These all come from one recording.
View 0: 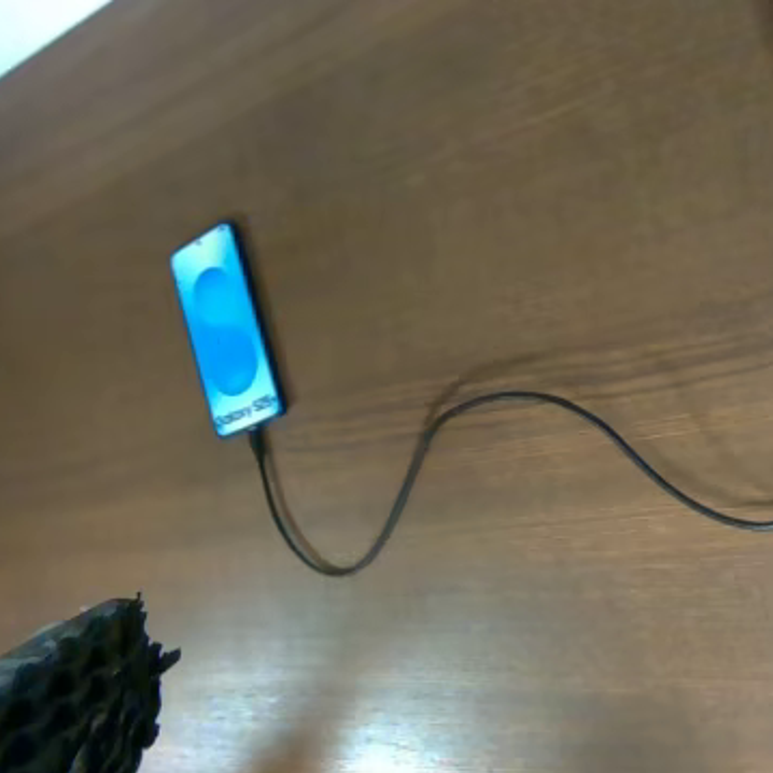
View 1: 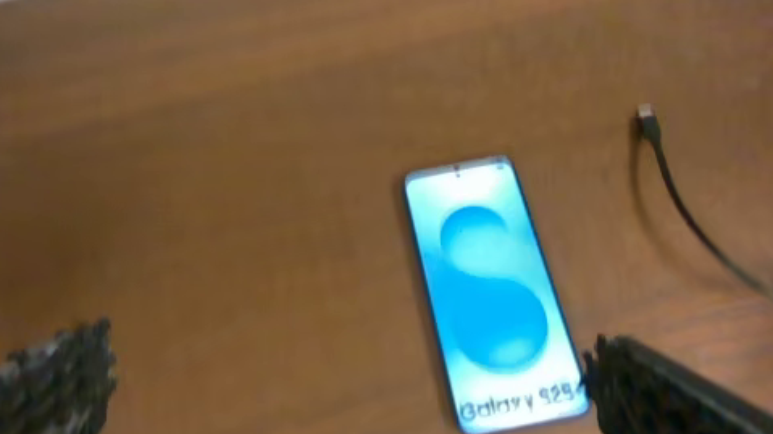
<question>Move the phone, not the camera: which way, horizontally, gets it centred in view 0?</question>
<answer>right</answer>
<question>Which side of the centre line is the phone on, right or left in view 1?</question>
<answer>right</answer>
